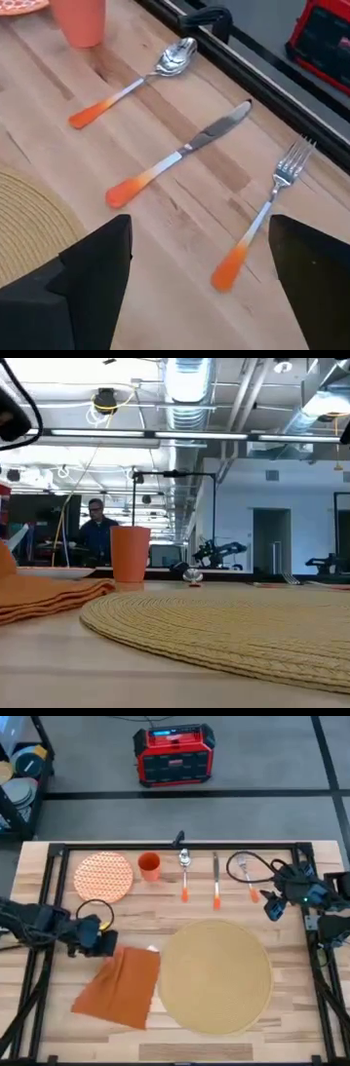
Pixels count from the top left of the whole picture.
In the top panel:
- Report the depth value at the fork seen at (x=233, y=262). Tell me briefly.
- Approximately 32.4 cm.
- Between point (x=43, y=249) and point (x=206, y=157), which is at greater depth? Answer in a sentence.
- That's point (x=206, y=157).
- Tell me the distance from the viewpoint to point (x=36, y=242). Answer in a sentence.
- I'd say 31.8 cm.
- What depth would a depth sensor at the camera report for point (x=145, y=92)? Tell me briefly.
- Around 42.0 cm.
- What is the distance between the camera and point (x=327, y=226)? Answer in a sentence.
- Its depth is about 35.1 cm.
